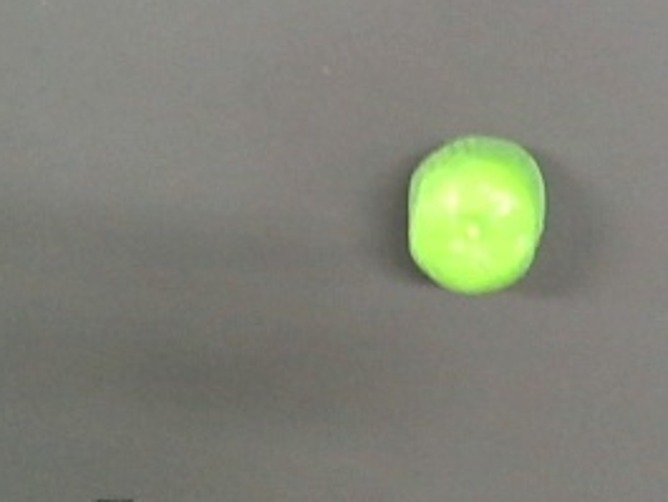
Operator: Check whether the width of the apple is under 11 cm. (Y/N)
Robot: Y
